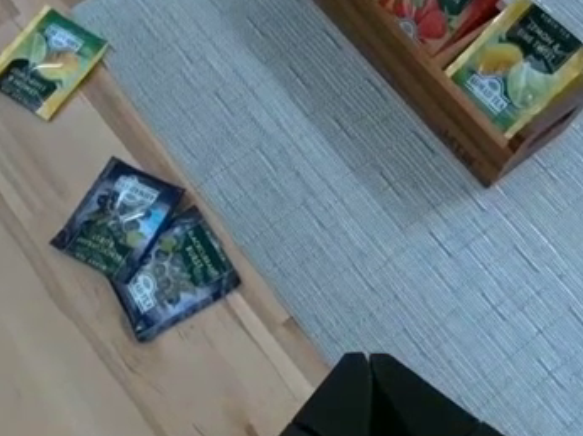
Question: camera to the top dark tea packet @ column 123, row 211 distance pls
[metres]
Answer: Approx. 0.371m

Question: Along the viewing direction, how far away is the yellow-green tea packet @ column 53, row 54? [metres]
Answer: Approx. 0.405m

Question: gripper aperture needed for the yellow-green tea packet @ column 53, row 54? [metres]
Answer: Approx. 0.075m

